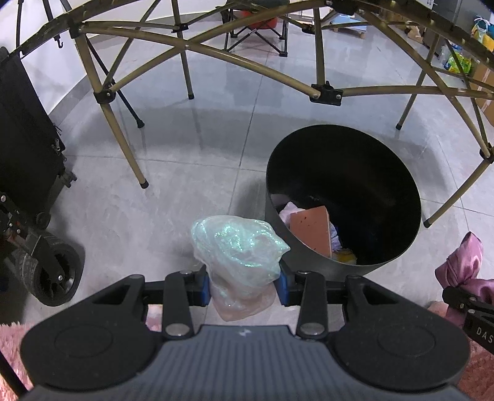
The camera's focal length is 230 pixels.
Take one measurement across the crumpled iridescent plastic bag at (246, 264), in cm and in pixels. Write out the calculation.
Actual span: about 6.2 cm
Edges: (227, 215), (264, 309)
Span in pixels = sqrt((264 - 227)^2 + (309 - 215)^2) = 101 px
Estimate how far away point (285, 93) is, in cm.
80.7
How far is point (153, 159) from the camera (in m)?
0.65
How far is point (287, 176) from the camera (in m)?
0.39
